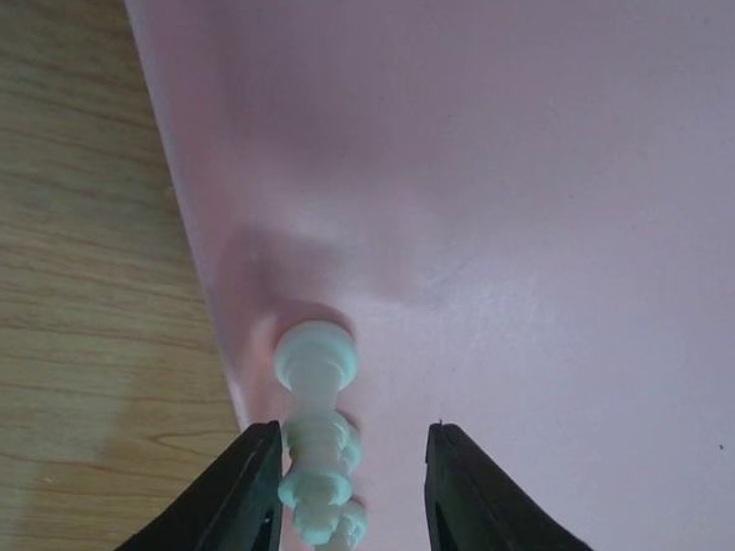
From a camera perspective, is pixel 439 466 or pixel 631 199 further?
pixel 631 199

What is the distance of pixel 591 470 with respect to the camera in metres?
0.158

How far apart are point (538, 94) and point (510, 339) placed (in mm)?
59

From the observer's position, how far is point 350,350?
0.113 meters

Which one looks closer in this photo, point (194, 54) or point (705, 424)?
point (194, 54)

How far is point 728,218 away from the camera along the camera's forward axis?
111 mm

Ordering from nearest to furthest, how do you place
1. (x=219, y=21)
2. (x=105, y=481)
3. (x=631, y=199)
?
(x=219, y=21) < (x=631, y=199) < (x=105, y=481)

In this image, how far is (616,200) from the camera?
10.5 centimetres

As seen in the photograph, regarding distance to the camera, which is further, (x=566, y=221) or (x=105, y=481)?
(x=105, y=481)

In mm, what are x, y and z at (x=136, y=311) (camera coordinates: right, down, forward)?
(-53, 8, 110)

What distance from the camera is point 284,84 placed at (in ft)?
0.281

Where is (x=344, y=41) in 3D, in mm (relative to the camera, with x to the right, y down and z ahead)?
(-4, -40, 83)

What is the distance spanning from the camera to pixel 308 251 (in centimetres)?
10.4

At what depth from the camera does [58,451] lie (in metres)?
0.131

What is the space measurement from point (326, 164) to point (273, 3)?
29 millimetres

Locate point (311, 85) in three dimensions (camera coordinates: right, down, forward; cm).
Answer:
(-1.0, -3.4, 8.6)

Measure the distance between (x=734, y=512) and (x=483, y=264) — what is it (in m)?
0.156

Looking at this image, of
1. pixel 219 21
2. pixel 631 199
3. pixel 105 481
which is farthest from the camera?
pixel 105 481

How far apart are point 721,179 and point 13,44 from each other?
0.452ft

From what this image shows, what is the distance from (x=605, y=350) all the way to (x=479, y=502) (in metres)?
0.081

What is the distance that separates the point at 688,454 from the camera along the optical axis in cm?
15.8

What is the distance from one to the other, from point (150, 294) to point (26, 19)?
0.056 metres

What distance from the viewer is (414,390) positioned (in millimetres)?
129
